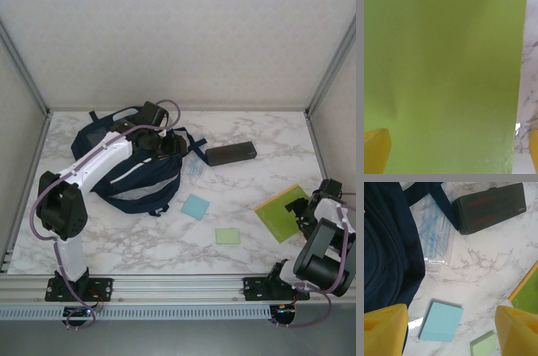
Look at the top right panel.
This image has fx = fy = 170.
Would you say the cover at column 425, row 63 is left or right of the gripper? Left
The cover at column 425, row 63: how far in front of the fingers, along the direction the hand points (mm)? 20 millimetres
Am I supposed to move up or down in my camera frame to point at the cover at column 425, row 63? Up
